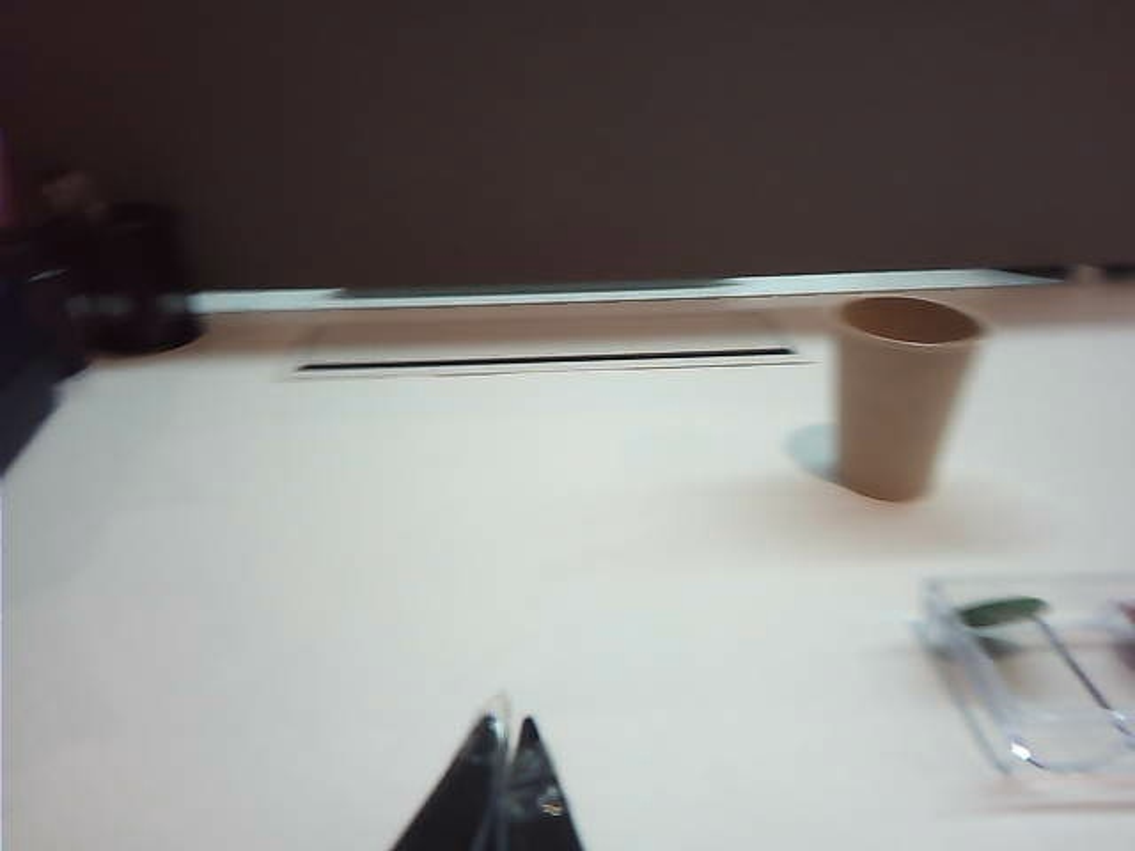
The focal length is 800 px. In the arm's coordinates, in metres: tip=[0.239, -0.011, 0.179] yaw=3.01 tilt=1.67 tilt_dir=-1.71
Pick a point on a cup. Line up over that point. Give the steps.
Cup: at (905, 346)
Going straight down, the gripper lands: below the image
Offset right in the image ≈ 0.154 m
Offset up in the image ≈ 0.286 m
Image right, in the arm's axes = (cos(yaw), sin(yaw)) = (cos(3.01), sin(3.01)) = (-0.991, 0.131)
Image up, in the arm's axes = (-sin(yaw), cos(yaw)) = (-0.131, -0.991)
Move = offset right × image right + offset up × image up = 0.154 × (-0.991, 0.131) + 0.286 × (-0.131, -0.991) = (-0.190, -0.263) m
New position = tip + move = (0.239, -0.011) + (-0.190, -0.263) = (0.049, -0.274) m
Length of the move = √((-0.190)² + (-0.263)²) = 0.324 m
Lined up before the move (within 0.02 m)? 0.324 ≥ 0.02, so no
